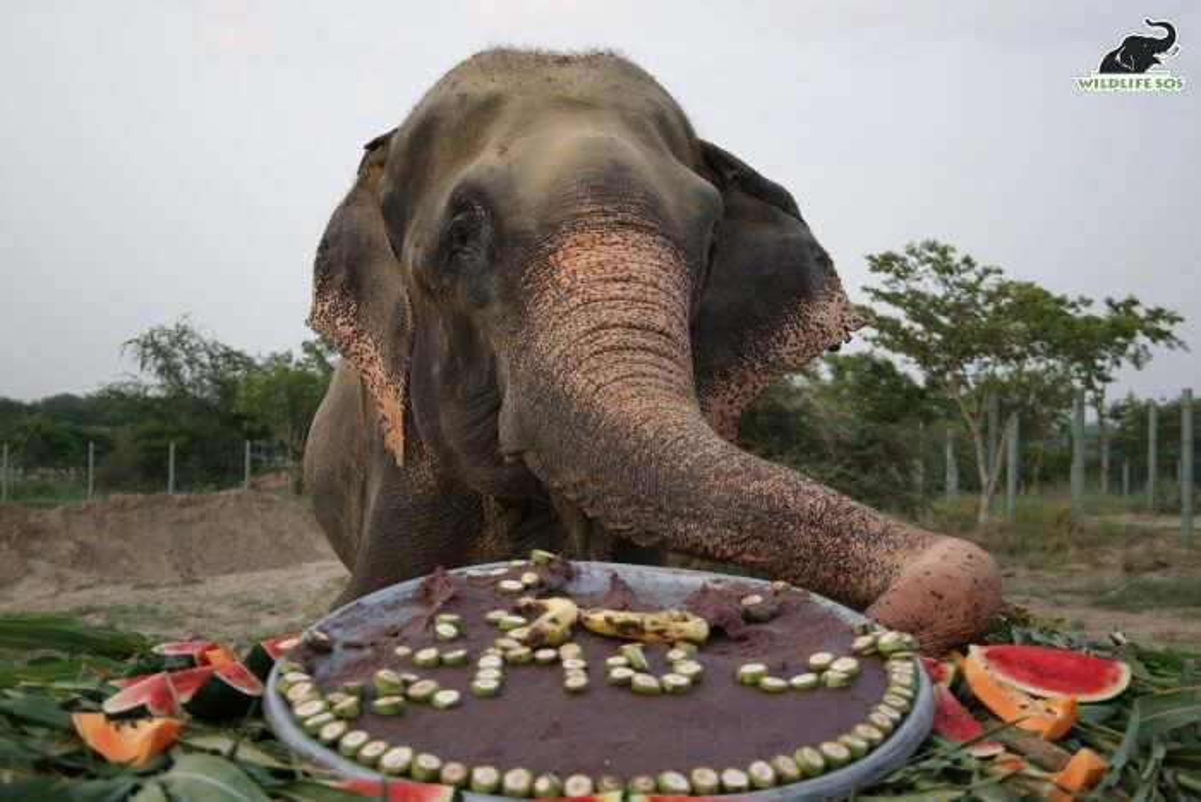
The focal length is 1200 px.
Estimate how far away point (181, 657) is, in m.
2.393
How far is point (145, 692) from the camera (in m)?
1.970
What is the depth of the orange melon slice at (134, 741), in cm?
179.2
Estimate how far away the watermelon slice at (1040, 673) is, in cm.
229.7
